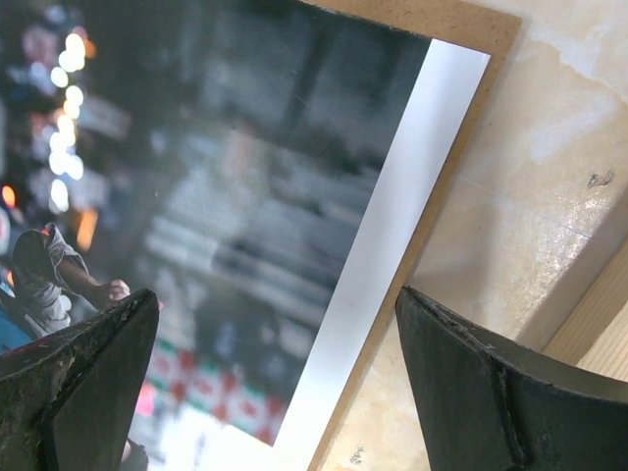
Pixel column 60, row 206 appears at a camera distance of 17.9 cm.
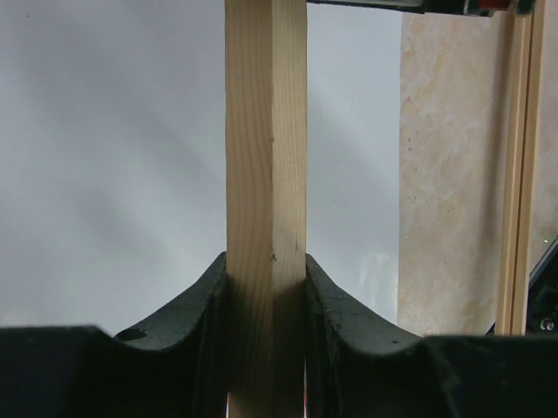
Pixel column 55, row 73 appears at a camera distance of 20.3 cm.
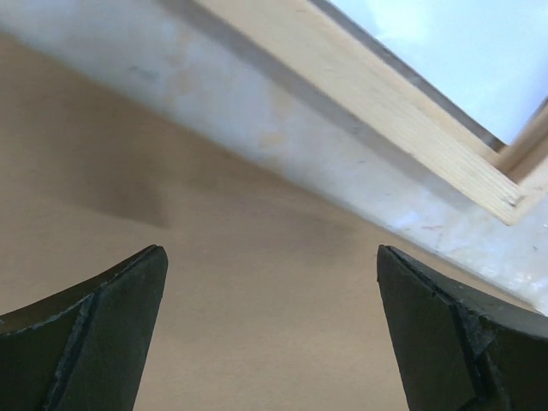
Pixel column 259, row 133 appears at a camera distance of 14.9 cm.
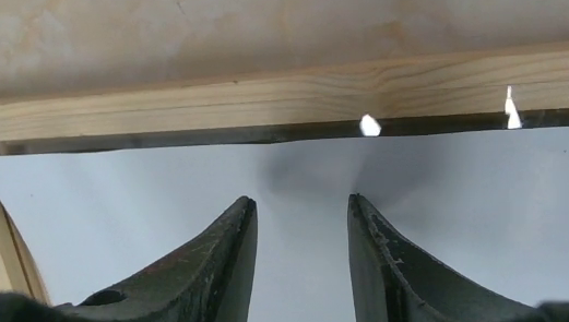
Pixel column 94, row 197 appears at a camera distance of 19.5 cm.
